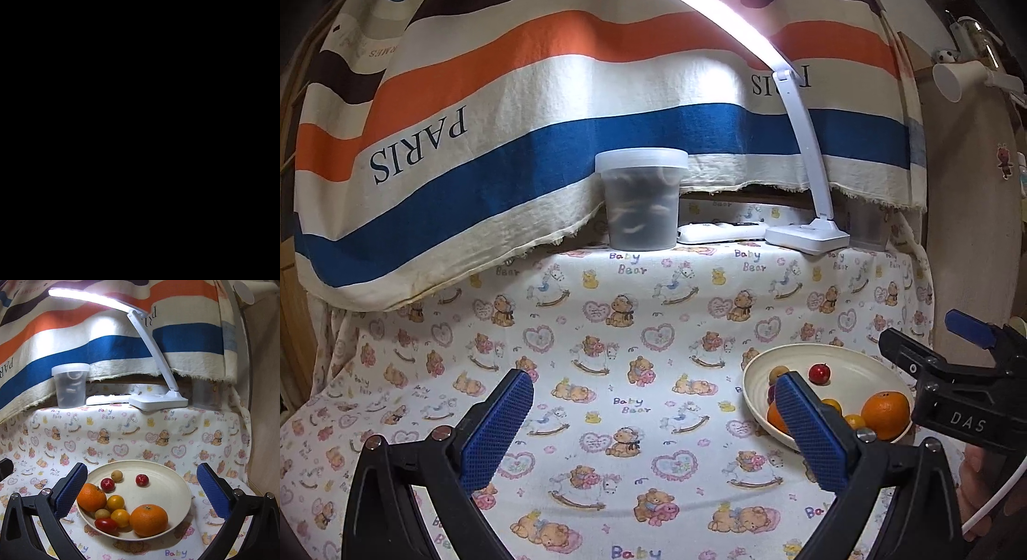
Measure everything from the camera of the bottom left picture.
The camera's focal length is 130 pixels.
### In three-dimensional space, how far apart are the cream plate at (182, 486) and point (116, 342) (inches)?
14 in.

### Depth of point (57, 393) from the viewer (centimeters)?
28 cm.

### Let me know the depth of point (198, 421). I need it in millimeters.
276 mm.

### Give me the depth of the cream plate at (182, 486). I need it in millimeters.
208 mm.

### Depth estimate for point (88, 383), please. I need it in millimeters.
379 mm.

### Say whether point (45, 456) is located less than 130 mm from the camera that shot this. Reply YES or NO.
NO.

